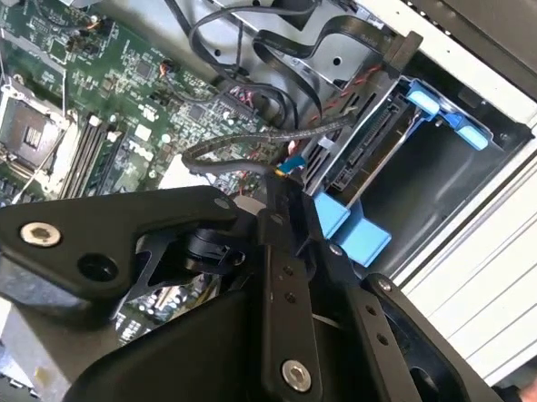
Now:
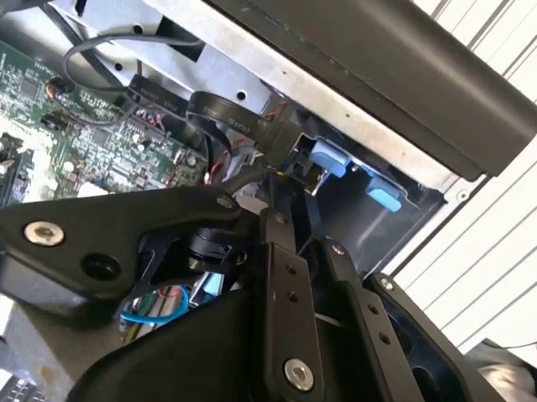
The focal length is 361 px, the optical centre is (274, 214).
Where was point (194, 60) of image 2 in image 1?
[300, 29]
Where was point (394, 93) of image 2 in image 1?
[492, 30]
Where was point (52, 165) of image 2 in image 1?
[151, 138]
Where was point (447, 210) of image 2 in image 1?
[533, 146]
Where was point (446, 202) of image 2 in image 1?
[533, 137]
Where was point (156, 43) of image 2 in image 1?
[270, 14]
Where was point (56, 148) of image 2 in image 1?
[157, 122]
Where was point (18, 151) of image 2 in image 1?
[126, 124]
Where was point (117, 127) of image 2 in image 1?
[211, 104]
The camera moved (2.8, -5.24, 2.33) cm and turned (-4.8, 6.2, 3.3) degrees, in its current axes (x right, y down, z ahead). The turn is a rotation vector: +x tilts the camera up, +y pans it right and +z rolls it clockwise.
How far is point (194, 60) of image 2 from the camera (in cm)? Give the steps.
Match in image 1: (300, 29)
Lens distortion: small
With the camera's turn undone = (300, 29) rotated by (4.8, -6.2, -3.3) degrees = (249, -11)
Disparity in y = -11 - 60 = -71 px
Pixels from centre = -11 - 214 = -225 px
Depth = (focal length · move down - pixels from centre · move ahead) / disparity = (361 · (-5.24) - (-225) · 2.33) / (-71) = (-1891.64 - (-524.25)) / (-71) = -1367.39 / (-71) = 19.3 cm
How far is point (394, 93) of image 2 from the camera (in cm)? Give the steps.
Match in image 1: (492, 30)
Lens distortion: small
With the camera's turn undone = (492, 30) rotated by (4.8, -6.2, -3.3) degrees = (439, -9)
Disparity in y = -9 - 93 = -102 px
Pixels from centre = -9 - 214 = -223 px
Depth = (focal length · move down - pixels from centre · move ahead) / disparity = (361 · (-5.24) - (-223) · 2.33) / (-102) = (-1891.64 - (-519.59)) / (-102) = -1372.05 / (-102) = 13.5 cm
